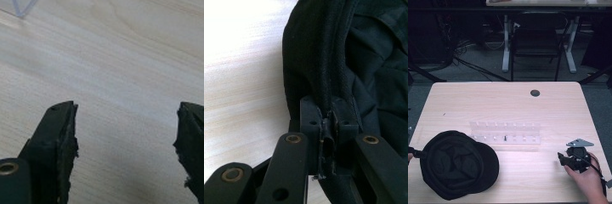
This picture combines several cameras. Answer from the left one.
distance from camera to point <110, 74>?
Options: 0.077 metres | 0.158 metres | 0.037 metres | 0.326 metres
0.158 metres
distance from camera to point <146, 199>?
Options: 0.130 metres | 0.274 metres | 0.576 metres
0.130 metres
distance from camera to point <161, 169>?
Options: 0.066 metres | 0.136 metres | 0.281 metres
0.136 metres
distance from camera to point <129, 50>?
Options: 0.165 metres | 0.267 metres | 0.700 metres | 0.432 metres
0.165 metres
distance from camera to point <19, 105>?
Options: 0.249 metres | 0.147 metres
0.147 metres
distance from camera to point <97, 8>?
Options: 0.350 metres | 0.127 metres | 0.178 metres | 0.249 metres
0.178 metres
